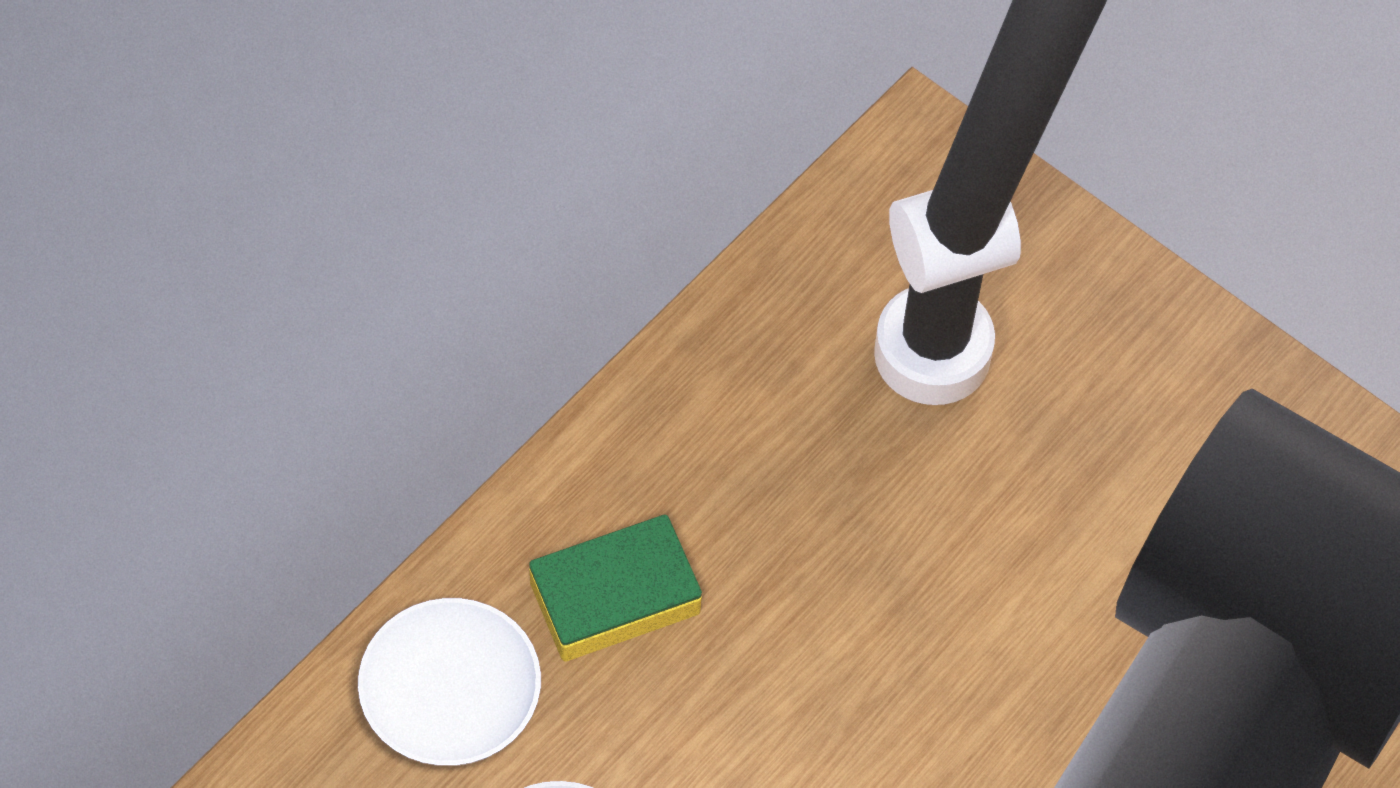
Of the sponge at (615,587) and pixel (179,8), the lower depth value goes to the sponge at (615,587).
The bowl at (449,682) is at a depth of two hundred four centimetres.
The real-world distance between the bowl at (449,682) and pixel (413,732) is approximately four centimetres.
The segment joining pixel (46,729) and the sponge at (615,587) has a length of ninety centimetres.
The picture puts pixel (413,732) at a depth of two hundred three centimetres.
